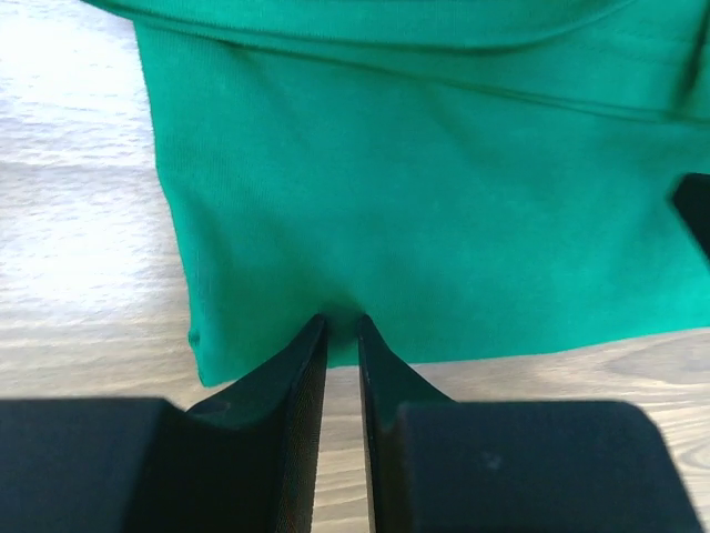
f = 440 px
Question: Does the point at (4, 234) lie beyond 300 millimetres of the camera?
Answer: No.

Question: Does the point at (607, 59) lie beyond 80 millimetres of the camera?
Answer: Yes.

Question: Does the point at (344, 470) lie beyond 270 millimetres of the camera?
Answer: No.

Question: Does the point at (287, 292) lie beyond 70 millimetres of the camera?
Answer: Yes.

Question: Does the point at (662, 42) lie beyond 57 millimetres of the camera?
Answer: Yes.

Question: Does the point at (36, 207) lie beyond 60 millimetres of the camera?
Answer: Yes.

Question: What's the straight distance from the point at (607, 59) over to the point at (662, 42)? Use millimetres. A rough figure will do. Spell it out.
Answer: Twenty millimetres.

